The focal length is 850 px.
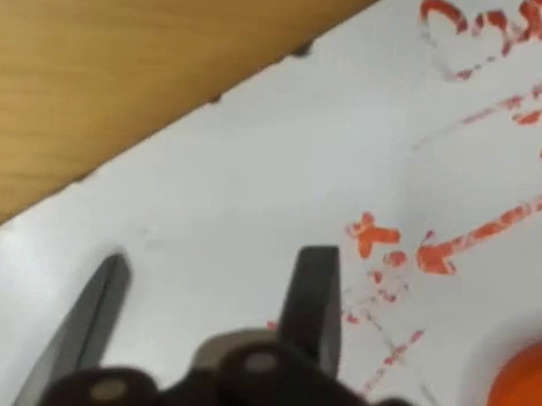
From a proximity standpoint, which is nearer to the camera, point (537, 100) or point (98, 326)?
point (537, 100)

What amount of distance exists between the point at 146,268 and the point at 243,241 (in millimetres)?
23

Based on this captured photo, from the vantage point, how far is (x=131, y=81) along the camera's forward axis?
0.193 meters

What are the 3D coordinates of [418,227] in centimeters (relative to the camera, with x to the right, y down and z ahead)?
(3.3, 0.6, 18.6)

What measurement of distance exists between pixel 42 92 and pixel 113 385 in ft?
0.337

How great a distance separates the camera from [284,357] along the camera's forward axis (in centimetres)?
11.8

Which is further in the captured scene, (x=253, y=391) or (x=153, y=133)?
(x=153, y=133)

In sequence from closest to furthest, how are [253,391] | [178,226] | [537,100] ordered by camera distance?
[253,391] < [537,100] < [178,226]

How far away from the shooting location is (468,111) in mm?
176

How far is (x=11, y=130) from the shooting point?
0.662ft

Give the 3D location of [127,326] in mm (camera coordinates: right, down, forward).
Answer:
(-32, 28, 206)

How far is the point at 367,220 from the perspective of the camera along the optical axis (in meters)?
0.188

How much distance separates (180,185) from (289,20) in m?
0.043

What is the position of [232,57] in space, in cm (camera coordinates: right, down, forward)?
(-0.8, -3.2, 18.8)

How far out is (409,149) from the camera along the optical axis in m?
0.181

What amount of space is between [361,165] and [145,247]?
5.2 cm

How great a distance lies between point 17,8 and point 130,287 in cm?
6.6

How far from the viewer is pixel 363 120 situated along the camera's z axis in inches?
7.11

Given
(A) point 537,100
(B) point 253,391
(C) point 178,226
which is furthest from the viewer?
(C) point 178,226

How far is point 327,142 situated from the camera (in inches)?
7.23

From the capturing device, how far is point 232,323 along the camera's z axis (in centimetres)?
20.1

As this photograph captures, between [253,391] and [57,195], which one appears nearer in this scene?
[253,391]

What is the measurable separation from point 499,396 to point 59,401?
4.34 inches
